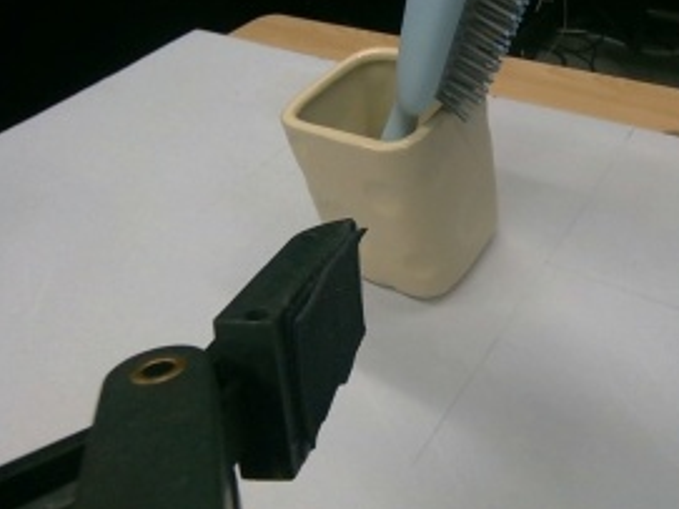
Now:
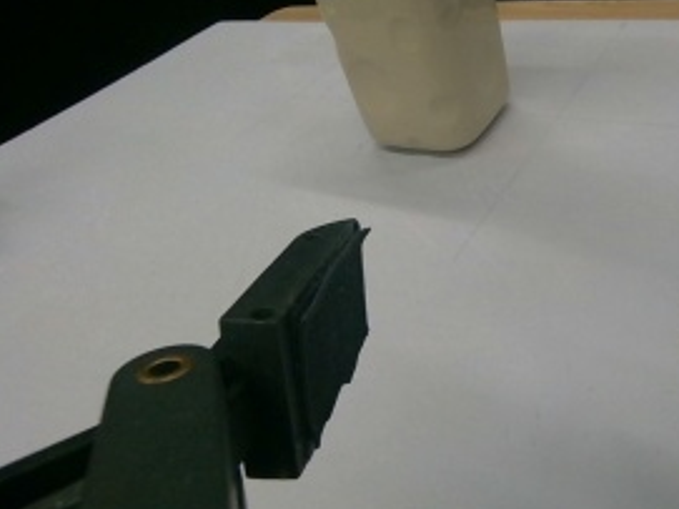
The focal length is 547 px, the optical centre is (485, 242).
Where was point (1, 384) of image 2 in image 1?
out of view
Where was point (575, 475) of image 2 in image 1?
out of view
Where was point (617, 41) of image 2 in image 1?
[621, 157]
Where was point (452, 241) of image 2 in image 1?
[413, 436]
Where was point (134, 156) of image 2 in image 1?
[76, 220]
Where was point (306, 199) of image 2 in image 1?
hidden
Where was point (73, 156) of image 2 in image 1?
[9, 205]
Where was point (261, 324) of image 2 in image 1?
on the gripper
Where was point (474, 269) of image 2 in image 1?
[434, 485]
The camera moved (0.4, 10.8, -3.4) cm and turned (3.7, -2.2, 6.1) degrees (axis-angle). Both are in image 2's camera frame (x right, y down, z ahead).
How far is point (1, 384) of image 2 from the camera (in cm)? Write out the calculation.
Same point in image 1: out of view, so can't triangulate
Depth ≈ 26.3 cm
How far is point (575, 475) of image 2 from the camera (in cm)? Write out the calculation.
Same point in image 1: out of view, so can't triangulate
Depth ≈ 17.9 cm
